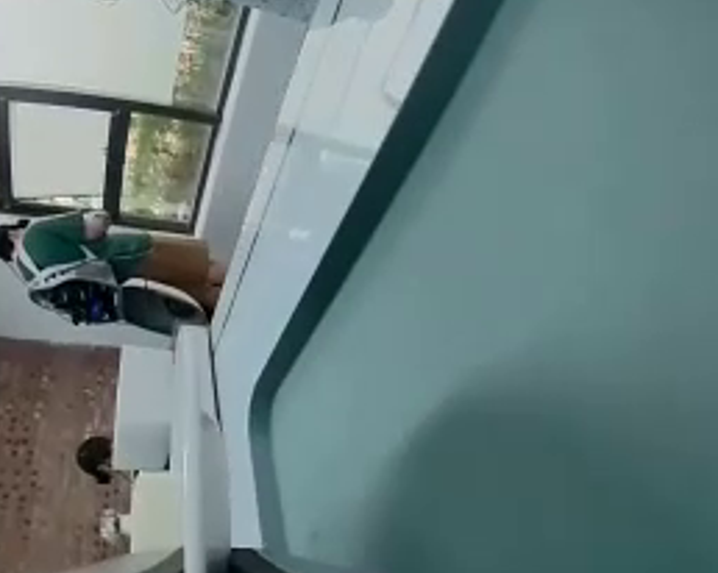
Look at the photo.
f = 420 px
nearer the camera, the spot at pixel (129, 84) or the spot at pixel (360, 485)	The spot at pixel (360, 485).
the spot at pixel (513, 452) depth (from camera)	13cm.
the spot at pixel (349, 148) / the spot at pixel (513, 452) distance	20cm.
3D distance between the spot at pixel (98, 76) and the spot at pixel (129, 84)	21cm.
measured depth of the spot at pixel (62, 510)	211cm.
